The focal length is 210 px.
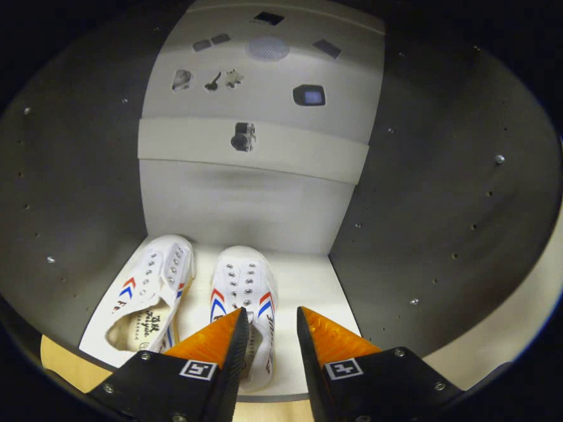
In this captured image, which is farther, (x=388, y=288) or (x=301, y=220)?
(x=301, y=220)

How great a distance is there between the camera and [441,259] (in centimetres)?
13.4

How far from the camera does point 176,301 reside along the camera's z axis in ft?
0.542

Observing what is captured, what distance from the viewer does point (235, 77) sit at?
8.97 inches

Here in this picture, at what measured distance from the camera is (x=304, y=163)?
29.6cm

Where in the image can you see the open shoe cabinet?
[72,198]

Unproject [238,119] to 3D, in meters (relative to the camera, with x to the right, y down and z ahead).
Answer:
(-0.058, -0.145, 0.259)

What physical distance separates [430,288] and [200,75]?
0.393 meters

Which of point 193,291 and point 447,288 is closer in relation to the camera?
point 447,288

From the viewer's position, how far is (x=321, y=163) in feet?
0.974

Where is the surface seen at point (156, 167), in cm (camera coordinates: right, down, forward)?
(-18.9, -8.0, 27.1)

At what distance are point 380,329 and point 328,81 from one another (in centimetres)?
37.3

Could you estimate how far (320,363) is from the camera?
0.069m

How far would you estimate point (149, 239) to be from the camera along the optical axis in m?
0.311

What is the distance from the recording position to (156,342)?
11.7 cm

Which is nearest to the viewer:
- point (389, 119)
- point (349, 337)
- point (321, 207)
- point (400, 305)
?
point (349, 337)

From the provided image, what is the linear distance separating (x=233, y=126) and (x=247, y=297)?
0.249m

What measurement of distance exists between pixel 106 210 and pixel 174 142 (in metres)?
0.144
